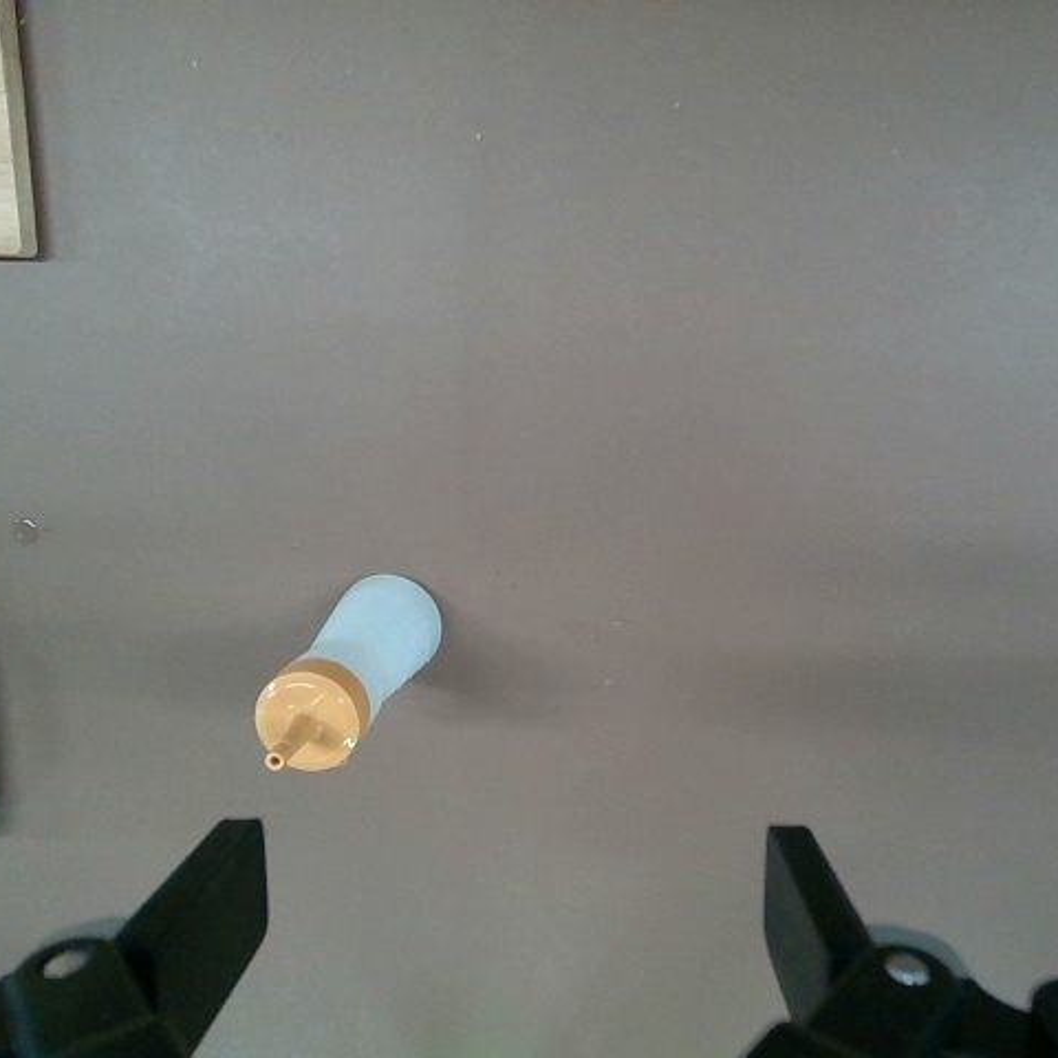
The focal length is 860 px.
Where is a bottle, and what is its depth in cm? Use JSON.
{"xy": [380, 633], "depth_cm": 48.4}
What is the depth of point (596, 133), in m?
0.501
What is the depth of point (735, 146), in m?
0.499
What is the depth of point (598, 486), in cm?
54.6
